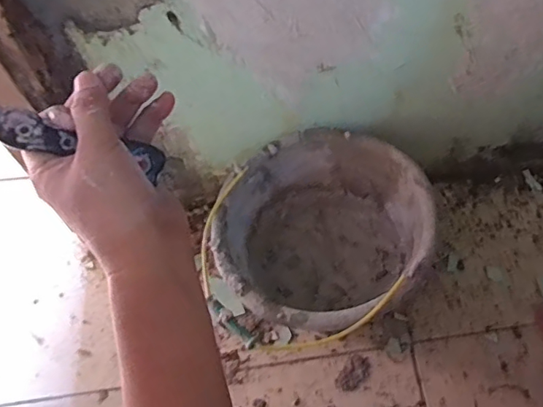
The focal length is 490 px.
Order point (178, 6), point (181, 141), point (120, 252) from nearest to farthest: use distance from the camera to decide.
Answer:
point (120, 252) < point (178, 6) < point (181, 141)

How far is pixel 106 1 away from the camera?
1.751 ft

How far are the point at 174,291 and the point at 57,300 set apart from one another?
63.7cm

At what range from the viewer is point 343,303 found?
0.738 metres

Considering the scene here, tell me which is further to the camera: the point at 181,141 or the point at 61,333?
the point at 61,333

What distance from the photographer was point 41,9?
53.7 cm

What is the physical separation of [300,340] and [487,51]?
0.495 metres

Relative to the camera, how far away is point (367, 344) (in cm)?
75.5

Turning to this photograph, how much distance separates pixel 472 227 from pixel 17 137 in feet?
2.341

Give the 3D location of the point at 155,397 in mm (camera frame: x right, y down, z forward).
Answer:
(-72, 124, 327)

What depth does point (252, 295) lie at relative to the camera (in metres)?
0.606

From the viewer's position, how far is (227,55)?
1.975 ft

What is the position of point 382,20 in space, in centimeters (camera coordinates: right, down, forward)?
(13.1, -21.3, 56.1)

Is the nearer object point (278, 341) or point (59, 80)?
point (59, 80)

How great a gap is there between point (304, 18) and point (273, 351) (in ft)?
1.601

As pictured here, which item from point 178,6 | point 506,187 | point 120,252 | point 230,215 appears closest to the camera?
point 120,252

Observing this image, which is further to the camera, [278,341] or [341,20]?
[278,341]

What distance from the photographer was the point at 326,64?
619 millimetres

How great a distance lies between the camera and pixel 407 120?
74.2 cm

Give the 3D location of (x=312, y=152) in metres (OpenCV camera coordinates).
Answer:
(0.064, -0.078, 0.743)

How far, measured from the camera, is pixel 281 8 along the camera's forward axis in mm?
545

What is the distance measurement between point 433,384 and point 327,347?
0.169 metres

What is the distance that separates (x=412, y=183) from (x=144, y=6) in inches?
15.18
